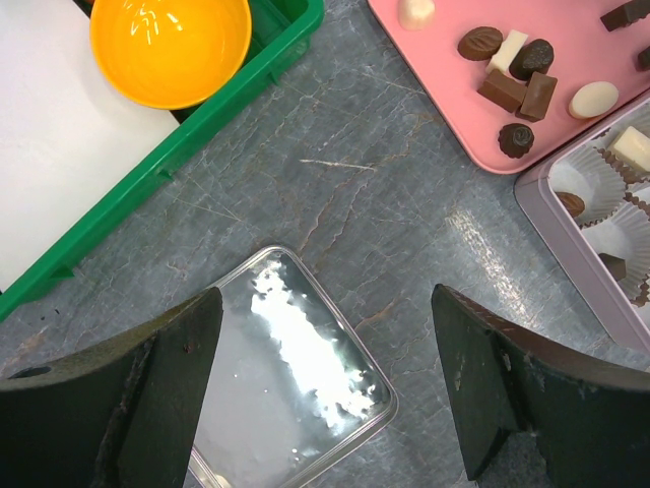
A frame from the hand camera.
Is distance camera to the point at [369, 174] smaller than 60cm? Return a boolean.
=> True
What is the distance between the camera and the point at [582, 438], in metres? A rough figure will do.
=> It's 0.06m away.
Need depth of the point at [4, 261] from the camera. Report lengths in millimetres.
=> The depth is 345mm.
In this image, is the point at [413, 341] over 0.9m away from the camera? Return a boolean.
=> False
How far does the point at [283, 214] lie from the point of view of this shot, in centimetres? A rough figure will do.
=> That's 35cm.
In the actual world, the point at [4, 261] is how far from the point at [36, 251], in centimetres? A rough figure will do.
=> Just about 3cm.
